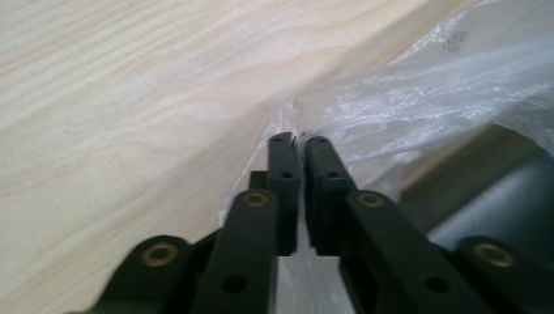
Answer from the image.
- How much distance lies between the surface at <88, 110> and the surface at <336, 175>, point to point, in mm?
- About 126 millimetres, straight-line.
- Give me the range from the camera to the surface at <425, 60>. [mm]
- It's 158 millimetres away.
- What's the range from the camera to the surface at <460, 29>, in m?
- About 0.165 metres from the camera.
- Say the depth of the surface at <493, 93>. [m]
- Somewhere near 0.158 metres.
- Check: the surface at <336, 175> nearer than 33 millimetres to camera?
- No.
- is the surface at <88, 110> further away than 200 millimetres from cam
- No.
